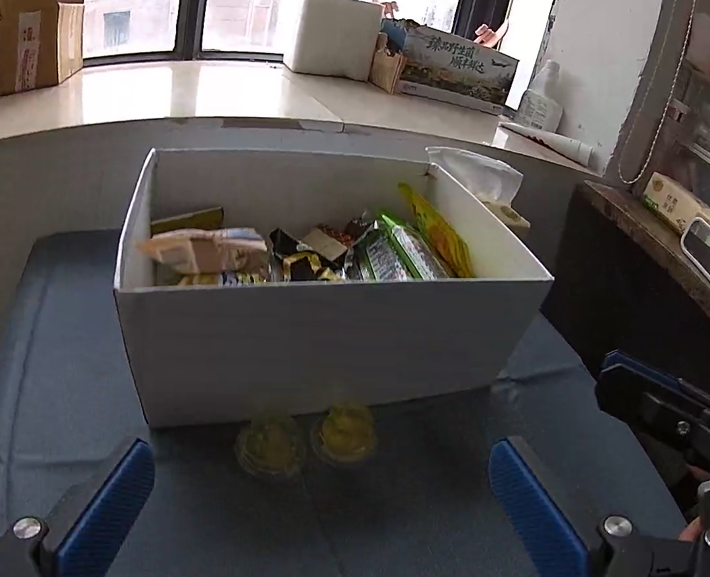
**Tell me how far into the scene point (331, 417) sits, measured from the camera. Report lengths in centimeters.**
27.3

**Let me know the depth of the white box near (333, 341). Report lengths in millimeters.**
237

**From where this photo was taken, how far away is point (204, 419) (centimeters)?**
25.1

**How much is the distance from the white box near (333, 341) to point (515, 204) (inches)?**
20.4

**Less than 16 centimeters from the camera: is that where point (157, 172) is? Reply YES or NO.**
NO.

